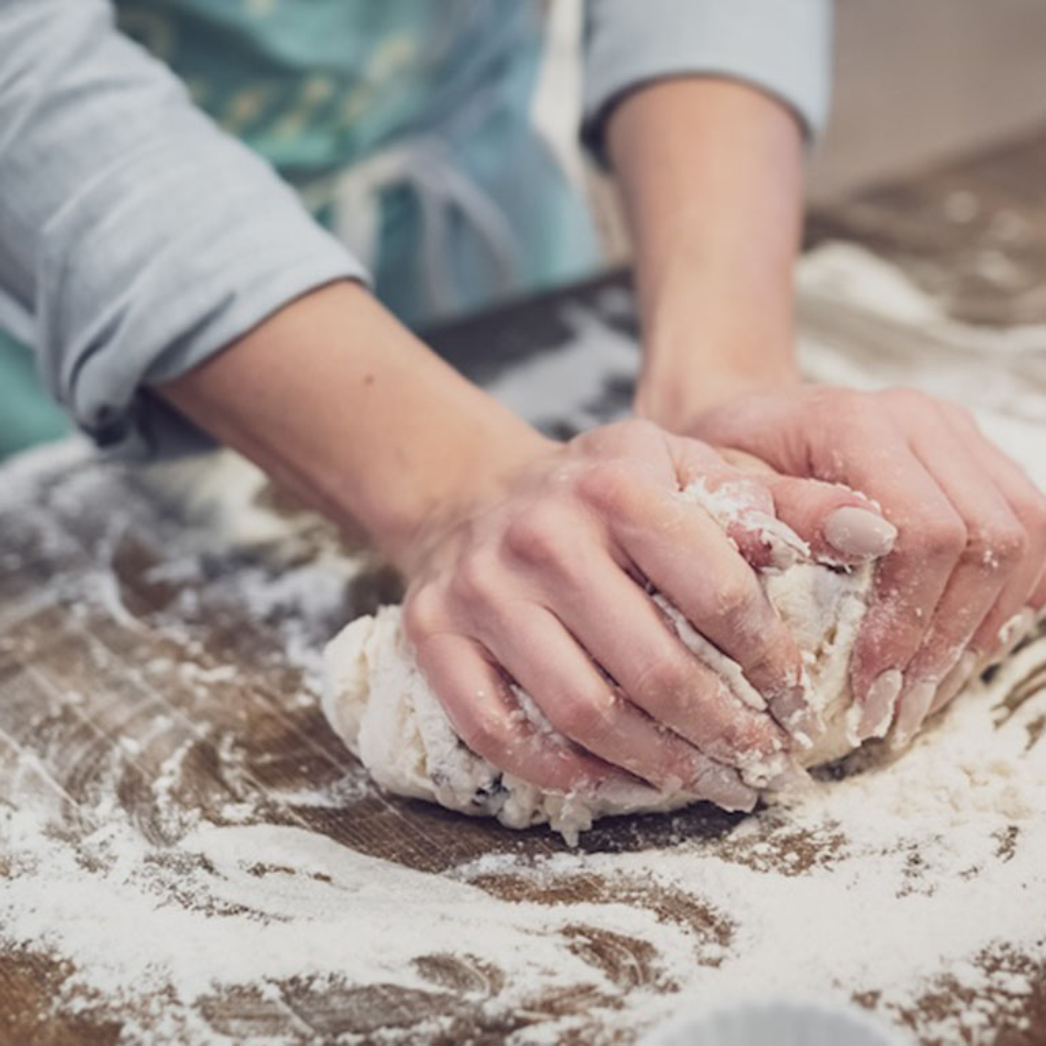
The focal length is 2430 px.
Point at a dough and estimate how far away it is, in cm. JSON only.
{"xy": [479, 788], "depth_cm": 89.5}
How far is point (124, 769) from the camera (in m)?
0.952
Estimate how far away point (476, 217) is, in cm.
128.9
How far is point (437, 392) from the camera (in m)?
0.976
